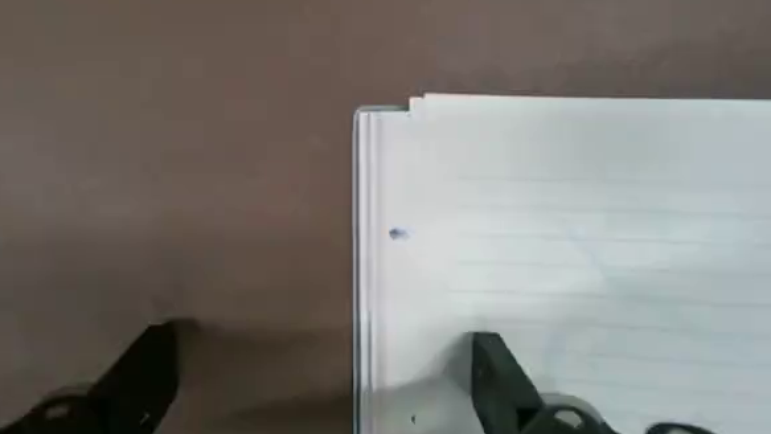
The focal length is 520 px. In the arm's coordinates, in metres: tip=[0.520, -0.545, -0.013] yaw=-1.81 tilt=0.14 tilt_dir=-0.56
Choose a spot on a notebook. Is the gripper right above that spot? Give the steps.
Notebook: at (577, 269)
Where the gripper would land: (327, 336)
Offset right in the picture: about 0.069 m
Offset up in the picture: about 0.023 m
Picture right, in the arm's axes = (cos(yaw), sin(yaw)) = (cos(-1.81), sin(-1.81)) = (-0.237, -0.972)
Picture up, in the arm's axes = (-sin(yaw), cos(yaw)) = (0.972, -0.237)
Move = offset right * picture right + offset up * picture up = 0.069 * (-0.237, -0.972) + 0.023 * (0.972, -0.237) = (0.006, -0.073) m
Goal = tip + move = (0.520, -0.545) + (0.006, -0.073) = (0.526, -0.618) m
Length of the move = sqrt(0.006^2 + (-0.073)^2) = 0.073 m
Lined up (within 0.02 m)? 0.073 >= 0.02, so no
